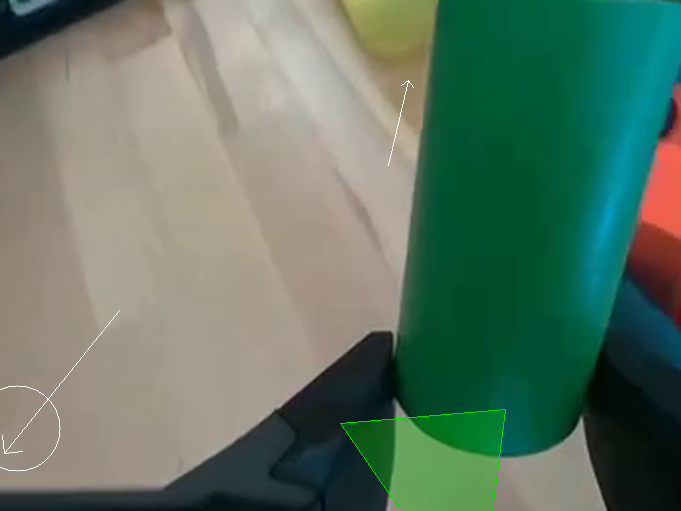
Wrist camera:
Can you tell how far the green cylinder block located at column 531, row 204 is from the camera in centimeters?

7.6

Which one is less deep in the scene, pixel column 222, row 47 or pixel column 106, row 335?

pixel column 106, row 335

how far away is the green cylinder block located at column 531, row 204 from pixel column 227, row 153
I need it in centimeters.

30.7

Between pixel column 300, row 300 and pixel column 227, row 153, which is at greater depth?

pixel column 227, row 153

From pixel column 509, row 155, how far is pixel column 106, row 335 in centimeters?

29.2

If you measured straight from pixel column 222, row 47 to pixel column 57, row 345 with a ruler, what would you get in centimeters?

20.4

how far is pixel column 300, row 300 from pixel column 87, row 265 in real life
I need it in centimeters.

12.5

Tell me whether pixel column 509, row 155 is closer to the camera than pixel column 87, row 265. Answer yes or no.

Yes

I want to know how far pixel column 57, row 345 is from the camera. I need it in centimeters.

33.4

